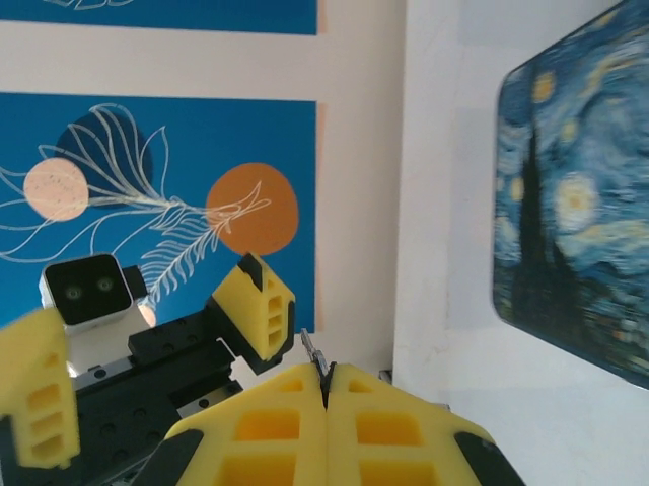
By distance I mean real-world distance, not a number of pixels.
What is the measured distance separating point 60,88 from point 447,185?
62.5 cm

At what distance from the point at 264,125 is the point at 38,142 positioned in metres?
0.369

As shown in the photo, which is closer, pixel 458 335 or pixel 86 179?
pixel 458 335

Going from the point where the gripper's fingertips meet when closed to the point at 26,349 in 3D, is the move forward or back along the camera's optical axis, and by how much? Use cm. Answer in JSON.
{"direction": "forward", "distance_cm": 4.9}

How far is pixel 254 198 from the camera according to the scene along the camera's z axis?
691mm

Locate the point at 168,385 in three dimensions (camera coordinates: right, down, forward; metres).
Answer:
(-0.087, 0.081, 0.225)

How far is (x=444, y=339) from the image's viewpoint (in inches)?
18.15

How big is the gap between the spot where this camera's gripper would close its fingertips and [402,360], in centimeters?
56.6

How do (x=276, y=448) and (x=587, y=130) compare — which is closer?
(x=276, y=448)

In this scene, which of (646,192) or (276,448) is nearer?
(276,448)

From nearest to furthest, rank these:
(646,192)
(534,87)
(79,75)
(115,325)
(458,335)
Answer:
(646,192)
(534,87)
(115,325)
(458,335)
(79,75)

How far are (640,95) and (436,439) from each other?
0.132 m

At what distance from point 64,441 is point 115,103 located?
0.627 meters

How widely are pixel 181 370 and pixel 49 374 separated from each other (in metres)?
0.096

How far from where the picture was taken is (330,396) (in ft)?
0.244

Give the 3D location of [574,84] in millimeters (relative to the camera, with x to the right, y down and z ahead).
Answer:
(99, -62, 155)

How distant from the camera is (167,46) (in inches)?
25.43

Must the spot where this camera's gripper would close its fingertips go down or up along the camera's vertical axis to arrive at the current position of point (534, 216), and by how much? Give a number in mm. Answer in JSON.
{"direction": "up", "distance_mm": 46}

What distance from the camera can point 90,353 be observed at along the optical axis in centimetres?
23.4

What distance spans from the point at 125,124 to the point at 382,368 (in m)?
0.624

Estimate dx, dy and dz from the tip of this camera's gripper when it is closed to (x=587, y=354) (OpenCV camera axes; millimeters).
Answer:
(99, 9, 56)

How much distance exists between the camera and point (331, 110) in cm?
68.4

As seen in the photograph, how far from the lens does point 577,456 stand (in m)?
0.254

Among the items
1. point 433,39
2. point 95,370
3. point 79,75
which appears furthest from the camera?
point 79,75

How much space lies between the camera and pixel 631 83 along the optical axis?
13.0 centimetres

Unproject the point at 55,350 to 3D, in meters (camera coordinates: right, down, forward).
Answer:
(-0.098, 0.040, 0.145)

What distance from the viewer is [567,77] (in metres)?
0.159
